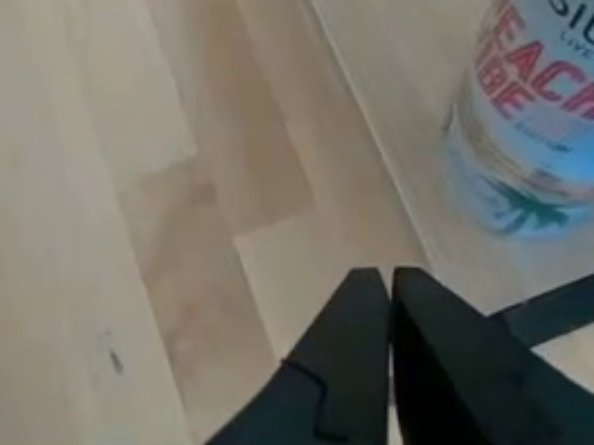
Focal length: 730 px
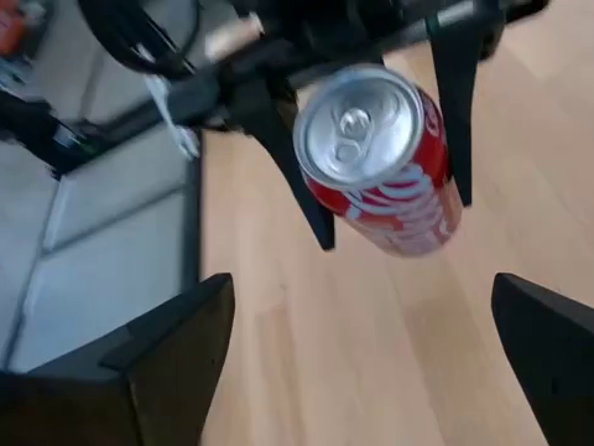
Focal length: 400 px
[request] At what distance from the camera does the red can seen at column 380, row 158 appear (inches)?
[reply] 6.2
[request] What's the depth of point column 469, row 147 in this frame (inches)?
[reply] 6.6
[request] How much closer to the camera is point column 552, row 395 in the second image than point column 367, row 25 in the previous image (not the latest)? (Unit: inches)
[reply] 6.8
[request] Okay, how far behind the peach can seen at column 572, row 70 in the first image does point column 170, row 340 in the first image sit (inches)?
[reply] 8.2
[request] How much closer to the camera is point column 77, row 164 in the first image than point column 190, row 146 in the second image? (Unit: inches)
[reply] 7.0
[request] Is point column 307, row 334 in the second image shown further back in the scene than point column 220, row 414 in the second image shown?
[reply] yes
